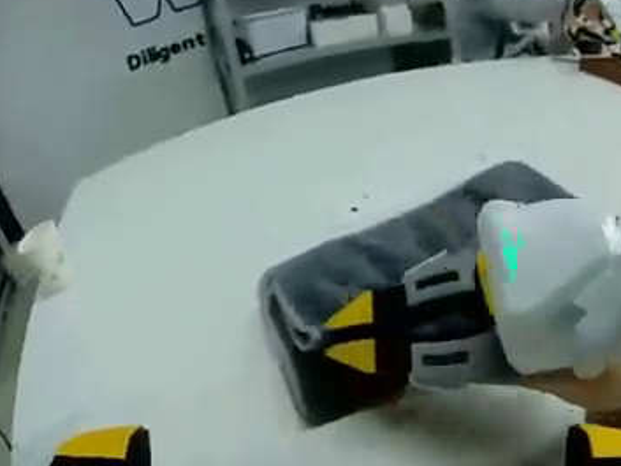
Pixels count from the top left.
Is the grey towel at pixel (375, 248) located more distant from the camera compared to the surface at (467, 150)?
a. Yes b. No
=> b. No
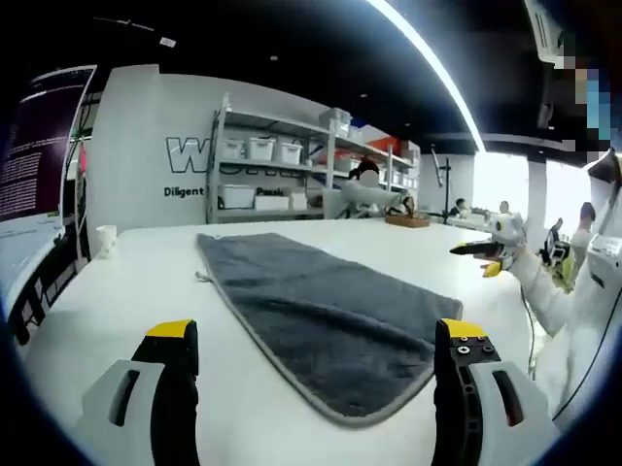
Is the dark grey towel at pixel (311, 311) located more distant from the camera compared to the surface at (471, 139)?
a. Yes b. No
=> b. No
